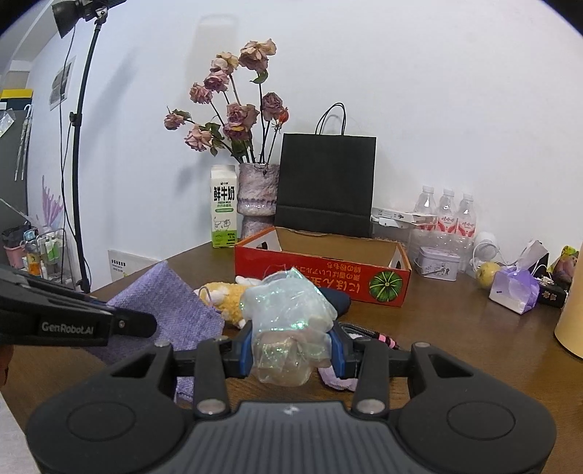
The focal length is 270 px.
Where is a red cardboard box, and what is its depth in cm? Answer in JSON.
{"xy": [371, 270], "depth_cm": 44.6}
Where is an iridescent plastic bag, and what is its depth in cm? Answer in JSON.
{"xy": [292, 316], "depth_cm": 12.1}
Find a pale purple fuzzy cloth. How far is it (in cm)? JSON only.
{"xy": [185, 319], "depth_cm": 21.6}
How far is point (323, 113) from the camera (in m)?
0.71
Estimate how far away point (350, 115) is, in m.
0.69
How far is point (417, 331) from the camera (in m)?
0.38
